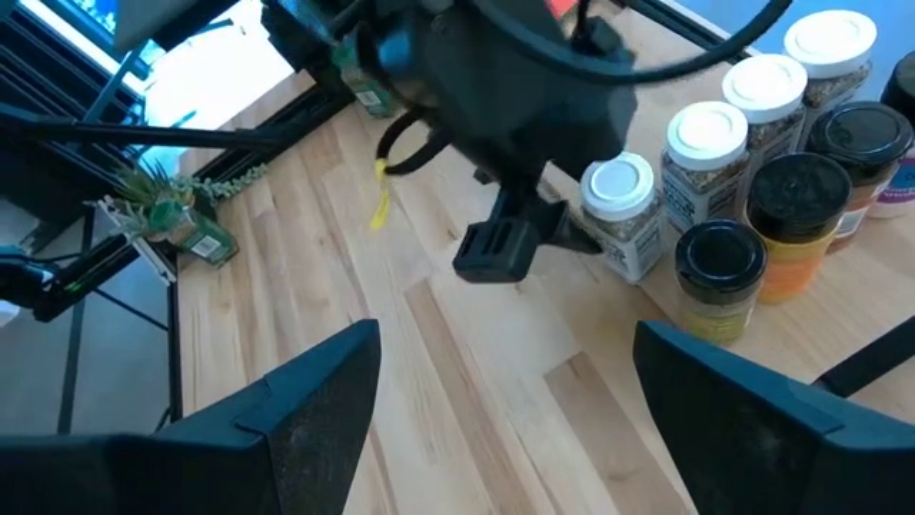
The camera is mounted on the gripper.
How far should the jaws open to grab the green-lidded jar seen at (x=192, y=231) in cm? Return JSON. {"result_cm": 5.1}
Calculate the distance from the green-lidded jar seen at (x=192, y=231) to the white-lidded jar seen at (x=621, y=199). I need it in cm. Return JSON. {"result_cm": 55.7}
